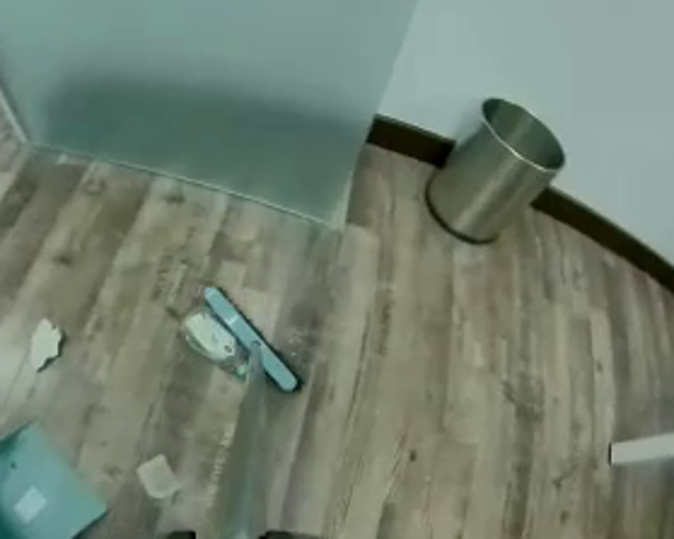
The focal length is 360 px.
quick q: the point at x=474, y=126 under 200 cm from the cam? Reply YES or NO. YES
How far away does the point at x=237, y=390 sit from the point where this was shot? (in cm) From where the picture was taken, the point at x=237, y=390 is about 65.1 cm away.
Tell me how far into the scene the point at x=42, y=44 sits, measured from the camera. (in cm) Seen from the camera, the point at x=42, y=44 lies at a depth of 57.9 cm.
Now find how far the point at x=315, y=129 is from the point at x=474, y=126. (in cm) The point at x=474, y=126 and the point at x=315, y=129 are 43.2 cm apart.
